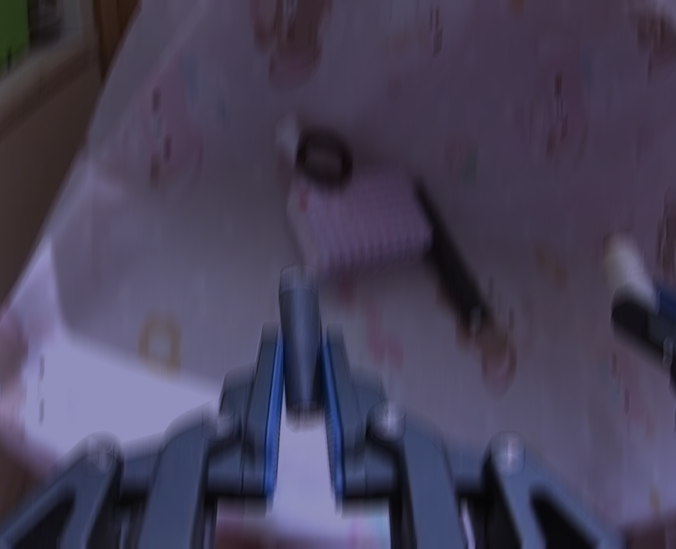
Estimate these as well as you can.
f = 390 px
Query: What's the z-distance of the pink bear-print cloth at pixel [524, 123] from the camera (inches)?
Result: 8.6 inches
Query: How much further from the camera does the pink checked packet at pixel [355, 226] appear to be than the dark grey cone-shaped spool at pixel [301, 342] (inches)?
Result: 3.7 inches
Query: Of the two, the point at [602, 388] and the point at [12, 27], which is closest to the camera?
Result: the point at [602, 388]
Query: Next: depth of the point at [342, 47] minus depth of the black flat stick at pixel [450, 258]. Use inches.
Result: -1.3 inches
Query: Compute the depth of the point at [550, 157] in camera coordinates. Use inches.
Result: 9.1 inches
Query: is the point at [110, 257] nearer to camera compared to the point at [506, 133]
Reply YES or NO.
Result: YES
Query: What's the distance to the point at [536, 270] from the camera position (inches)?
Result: 10.3 inches
